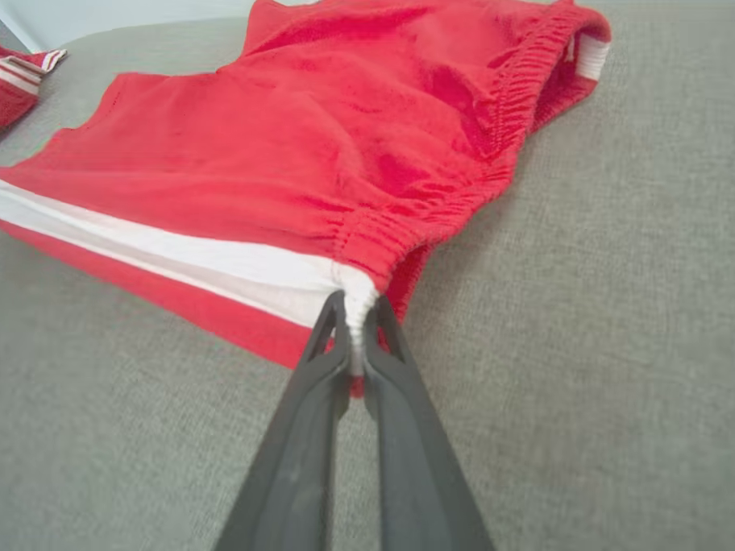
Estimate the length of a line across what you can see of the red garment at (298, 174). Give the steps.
Physical size ≈ 23.8 cm
Edge pixels: (107, 279), (595, 13)
Size in pixels = sqrt((595 - 107)^2 + (279 - 13)^2) = 556 px
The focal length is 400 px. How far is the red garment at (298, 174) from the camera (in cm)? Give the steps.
Depth = focal length * physical size / size in pixels = 400 * 23.8 / 556 = 17.1 cm
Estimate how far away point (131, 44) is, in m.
0.38
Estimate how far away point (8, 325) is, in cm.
20.2
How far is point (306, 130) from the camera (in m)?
0.19
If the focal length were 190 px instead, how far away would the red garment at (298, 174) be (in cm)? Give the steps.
Depth = focal length * physical size / size in pixels = 190 * 23.8 / 556 = 8.1 cm
